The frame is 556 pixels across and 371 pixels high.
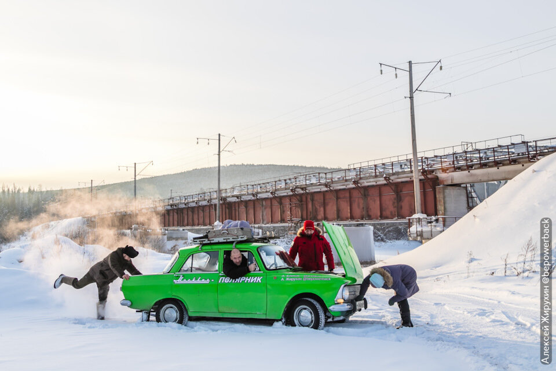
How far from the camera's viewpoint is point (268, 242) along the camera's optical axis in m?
10.2

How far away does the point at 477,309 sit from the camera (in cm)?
1034

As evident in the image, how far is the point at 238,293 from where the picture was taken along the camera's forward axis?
9.15 metres

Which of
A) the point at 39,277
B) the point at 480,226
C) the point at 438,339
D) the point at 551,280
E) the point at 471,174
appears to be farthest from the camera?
the point at 471,174

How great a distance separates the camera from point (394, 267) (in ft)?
28.5

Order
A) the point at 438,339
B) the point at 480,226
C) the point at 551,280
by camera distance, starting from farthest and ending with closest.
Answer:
the point at 480,226 → the point at 551,280 → the point at 438,339

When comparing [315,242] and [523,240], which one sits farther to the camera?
[523,240]

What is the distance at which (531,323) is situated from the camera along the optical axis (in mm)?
8859

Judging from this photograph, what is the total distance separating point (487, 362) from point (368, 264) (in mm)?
25749

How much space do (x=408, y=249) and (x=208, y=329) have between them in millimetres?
44017

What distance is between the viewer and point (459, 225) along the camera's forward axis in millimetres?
19797

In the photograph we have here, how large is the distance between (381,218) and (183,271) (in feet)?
79.4

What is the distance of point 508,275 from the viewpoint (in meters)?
13.9

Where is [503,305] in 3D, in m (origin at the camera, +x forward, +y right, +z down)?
(10.82, 5.08, 2.70)

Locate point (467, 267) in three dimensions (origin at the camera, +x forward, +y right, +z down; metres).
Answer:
(15.94, 6.29, 2.73)

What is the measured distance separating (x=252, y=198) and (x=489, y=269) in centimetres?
3206

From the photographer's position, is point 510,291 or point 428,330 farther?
point 510,291

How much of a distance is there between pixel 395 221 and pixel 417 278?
642 inches

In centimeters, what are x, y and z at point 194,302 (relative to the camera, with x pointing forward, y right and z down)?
(948, -166, 231)

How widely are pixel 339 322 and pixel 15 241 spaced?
165 feet

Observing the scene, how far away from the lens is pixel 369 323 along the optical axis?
921 centimetres

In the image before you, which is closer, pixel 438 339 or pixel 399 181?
pixel 438 339

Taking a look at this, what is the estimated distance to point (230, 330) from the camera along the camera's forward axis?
340 inches
